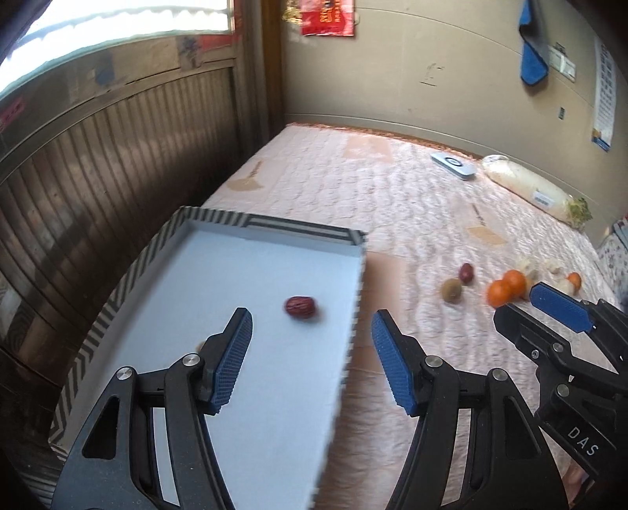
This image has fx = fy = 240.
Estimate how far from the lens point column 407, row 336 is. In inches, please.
around 3.6 inches
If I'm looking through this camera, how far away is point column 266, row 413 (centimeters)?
around 15.3 centimeters
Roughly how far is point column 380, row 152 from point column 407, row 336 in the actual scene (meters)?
around 0.461 meters
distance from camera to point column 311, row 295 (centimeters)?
around 22.6 centimeters
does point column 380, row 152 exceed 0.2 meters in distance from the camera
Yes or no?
yes
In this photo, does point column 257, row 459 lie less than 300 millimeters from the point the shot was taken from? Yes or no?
yes
